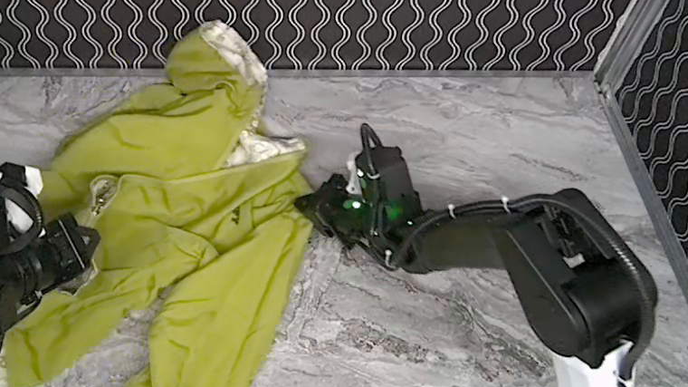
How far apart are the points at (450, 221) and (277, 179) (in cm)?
32.9
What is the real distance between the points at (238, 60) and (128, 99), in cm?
21.1
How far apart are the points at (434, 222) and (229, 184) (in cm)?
36.8
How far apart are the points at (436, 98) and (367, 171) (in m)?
0.423
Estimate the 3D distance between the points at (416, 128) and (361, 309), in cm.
35.4
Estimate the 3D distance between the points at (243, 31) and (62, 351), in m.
0.601
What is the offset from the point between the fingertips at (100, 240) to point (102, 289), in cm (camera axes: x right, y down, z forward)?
-1.7, 8.0, 9.4
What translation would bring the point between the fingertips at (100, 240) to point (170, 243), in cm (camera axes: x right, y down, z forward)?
7.3, 1.9, 11.2
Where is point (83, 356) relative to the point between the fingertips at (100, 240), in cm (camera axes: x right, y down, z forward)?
-3.5, 16.2, 6.2
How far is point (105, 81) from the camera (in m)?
1.222
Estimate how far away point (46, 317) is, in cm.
91.1
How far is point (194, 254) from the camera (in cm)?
94.0
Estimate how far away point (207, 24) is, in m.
1.168
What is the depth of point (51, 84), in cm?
120.8
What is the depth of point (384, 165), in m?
0.824
